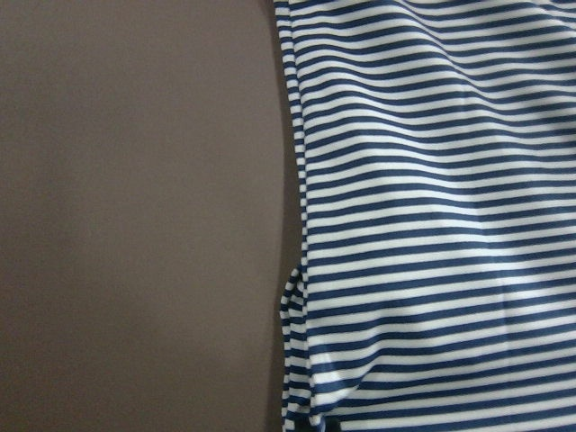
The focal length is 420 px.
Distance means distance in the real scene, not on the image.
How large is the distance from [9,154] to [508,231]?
240mm

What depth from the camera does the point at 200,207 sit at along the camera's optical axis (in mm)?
193

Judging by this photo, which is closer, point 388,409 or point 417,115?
point 388,409

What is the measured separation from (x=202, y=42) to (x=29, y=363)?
0.556 feet

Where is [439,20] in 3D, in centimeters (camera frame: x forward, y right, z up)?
(23.3, 8.4, 11.1)

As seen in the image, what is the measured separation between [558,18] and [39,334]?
30.5 centimetres

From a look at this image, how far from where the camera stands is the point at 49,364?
0.570 ft

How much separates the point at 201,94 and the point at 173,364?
12.8 centimetres

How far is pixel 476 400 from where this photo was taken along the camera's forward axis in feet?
0.587

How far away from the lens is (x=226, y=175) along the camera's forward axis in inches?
7.81

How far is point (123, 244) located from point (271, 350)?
8.1 cm

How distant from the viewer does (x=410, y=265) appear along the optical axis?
0.186 meters

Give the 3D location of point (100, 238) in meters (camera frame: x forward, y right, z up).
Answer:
(0.188, -0.084, -0.009)

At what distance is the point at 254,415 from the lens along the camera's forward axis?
172 mm

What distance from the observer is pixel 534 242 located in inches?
7.84

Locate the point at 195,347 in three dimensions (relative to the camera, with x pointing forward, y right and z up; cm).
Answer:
(17.8, -3.9, -5.5)

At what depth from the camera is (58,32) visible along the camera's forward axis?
21.3 centimetres

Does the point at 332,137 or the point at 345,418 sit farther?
the point at 332,137

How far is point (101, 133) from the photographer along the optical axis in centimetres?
20.1

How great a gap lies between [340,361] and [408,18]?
17.7 centimetres

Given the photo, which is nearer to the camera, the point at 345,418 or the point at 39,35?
the point at 345,418
